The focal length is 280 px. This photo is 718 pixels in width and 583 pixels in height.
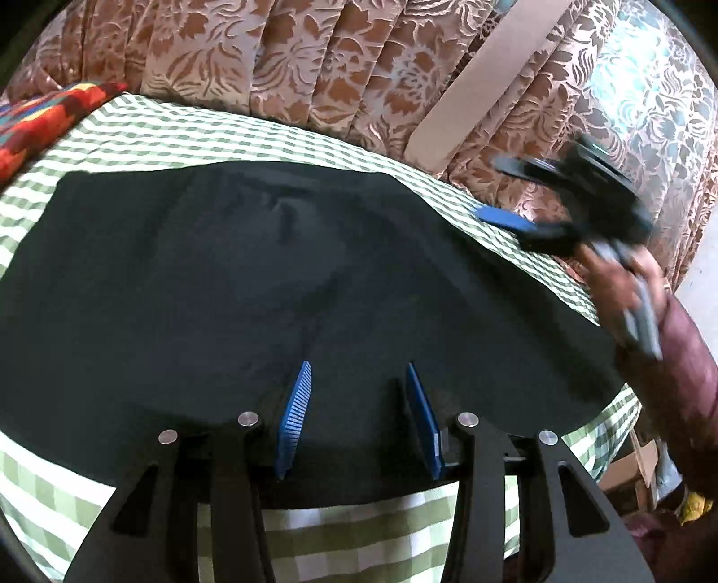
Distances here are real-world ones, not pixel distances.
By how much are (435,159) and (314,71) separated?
0.293 m

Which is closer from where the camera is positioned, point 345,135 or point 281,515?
point 281,515

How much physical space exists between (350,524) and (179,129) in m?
0.440

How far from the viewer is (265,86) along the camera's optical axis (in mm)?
337

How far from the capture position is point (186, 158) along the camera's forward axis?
0.743 feet

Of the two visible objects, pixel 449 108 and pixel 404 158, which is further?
pixel 404 158

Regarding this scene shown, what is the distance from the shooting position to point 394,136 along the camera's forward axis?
0.461m

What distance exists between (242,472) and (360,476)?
7.5cm

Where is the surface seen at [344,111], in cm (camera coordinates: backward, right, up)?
(-39.3, -2.6, 31.8)

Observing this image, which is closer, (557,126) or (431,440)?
(431,440)

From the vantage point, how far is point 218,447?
0.061 metres

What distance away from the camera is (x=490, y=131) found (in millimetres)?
430

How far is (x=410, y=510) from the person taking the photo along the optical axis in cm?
11.0

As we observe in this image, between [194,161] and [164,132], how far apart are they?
115mm

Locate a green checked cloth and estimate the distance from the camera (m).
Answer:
[180,135], 0.254 m

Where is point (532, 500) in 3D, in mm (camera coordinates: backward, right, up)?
(-47, 45, -53)

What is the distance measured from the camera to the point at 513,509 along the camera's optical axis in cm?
12.5

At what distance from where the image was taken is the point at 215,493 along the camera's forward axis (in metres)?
0.046
